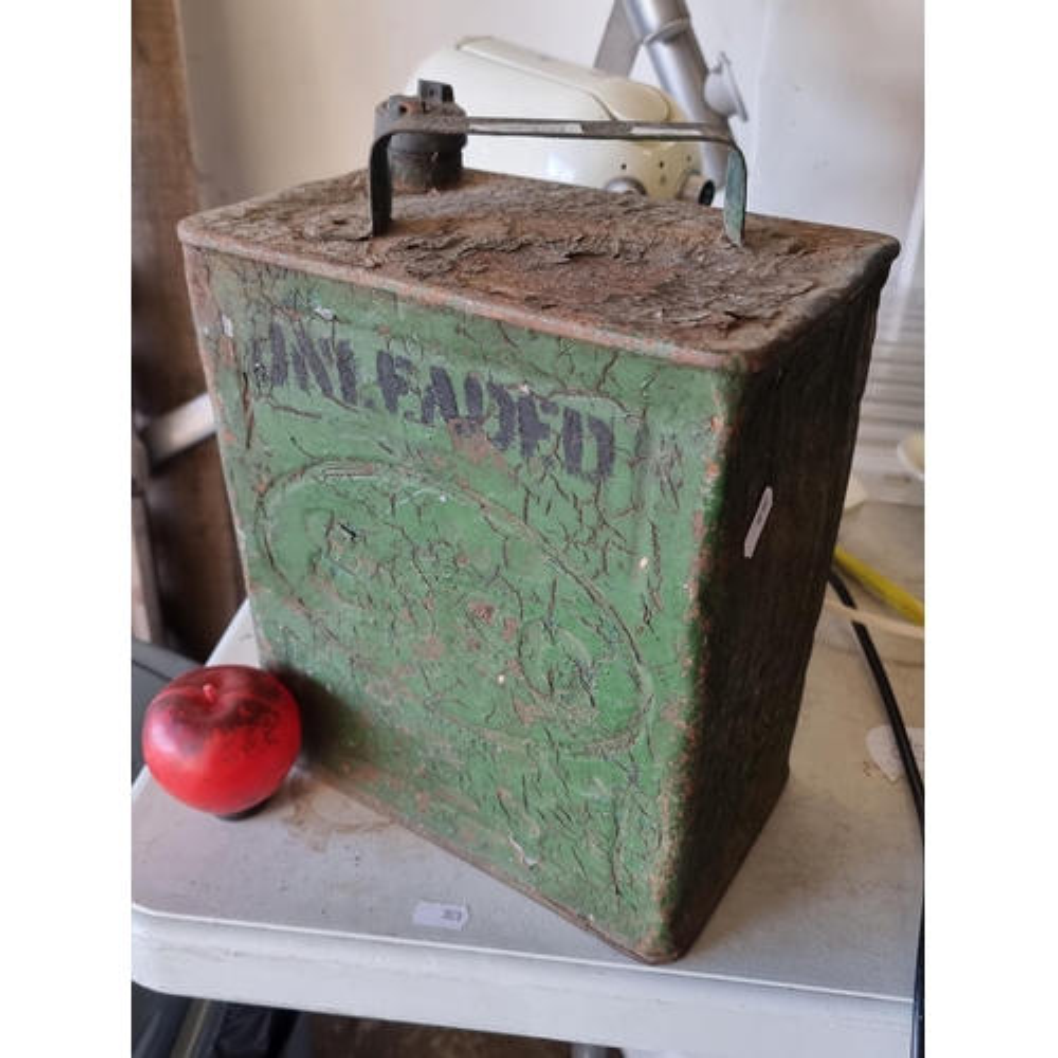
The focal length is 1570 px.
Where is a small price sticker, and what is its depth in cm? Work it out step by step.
Location: (758, 523)
Opposite edges: (748, 557), (769, 487)
Size in pixels = √((769 - 748)² + (557 - 487)²) = 73 px
Real size ≈ 2.8 cm
Distance = focal length × real size / size in pixels = 1570 × 2.8 / 73 = 60.2 cm
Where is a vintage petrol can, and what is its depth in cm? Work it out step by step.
Location: (542, 502)
Opposite edges: (409, 102), (682, 953)
Size in pixels = √((682 - 409)² + (953 - 102)²) = 894 px
Real size ≈ 36.4 cm
Distance = focal length × real size / size in pixels = 1570 × 36.4 / 894 = 63.9 cm
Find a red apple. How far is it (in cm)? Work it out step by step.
Location: (223, 737)
Opposite edges: (147, 762), (297, 714)
Size in pixels = √((297 - 147)² + (762 - 714)²) = 157 px
Real size ≈ 7.1 cm
Distance = focal length × real size / size in pixels = 1570 × 7.1 / 157 = 71.0 cm
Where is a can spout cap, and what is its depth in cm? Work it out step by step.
Location: (422, 147)
Opposite edges: (420, 81), (428, 189)
Size in pixels = √((428 - 420)² + (189 - 81)²) = 108 px
Real size ≈ 4.8 cm
Distance = focal length × real size / size in pixels = 1570 × 4.8 / 108 = 69.8 cm
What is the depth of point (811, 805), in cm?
76.6
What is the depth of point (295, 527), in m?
0.70
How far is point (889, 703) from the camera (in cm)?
82.0
